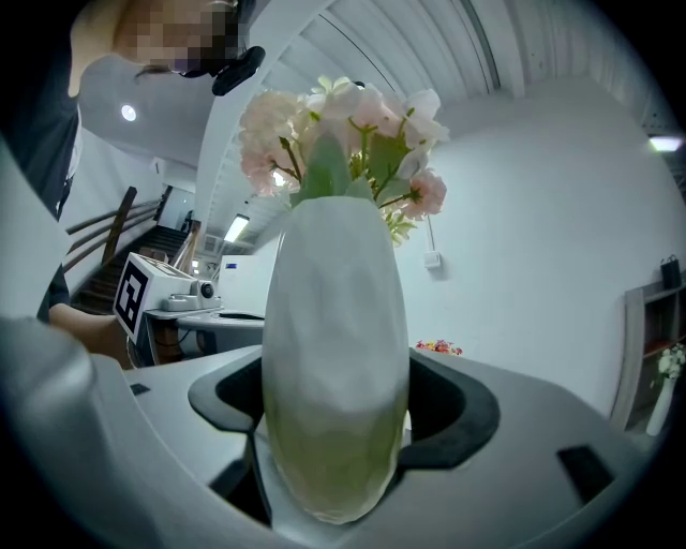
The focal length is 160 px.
Looking at this photo, what's the depth of the surface at (x=376, y=180)? Use millimetres. No need to be exact. Spell it out.
eighty-nine millimetres

How far is the surface at (x=378, y=169) from me, looking through this camera? Use millimetres. No need to be exact. Spell it out.
eighty-five millimetres

Tell me how far into the scene the surface at (x=342, y=272) sits, measured from the camera. Use millimetres. No need to be exact. Spell it out.
sixty-eight millimetres

What's the z-distance of the surface at (x=364, y=192) from the camera? Use millimetres. No need to be exact. Spell it out.
eighty millimetres

Distance of the surface at (x=408, y=396) relative to the surface at (x=367, y=133)? Use millimetres. No need to be exact. Spell it out.
one hundred fifty-three millimetres

depth from camera for the surface at (x=303, y=135)
Use millimetres. No need to be exact. Spell it out.
seventy-eight millimetres

Where along the depth axis is the surface at (x=408, y=396), counting from the camera? Use millimetres. No need to be exact. Spell it out.
eighty millimetres

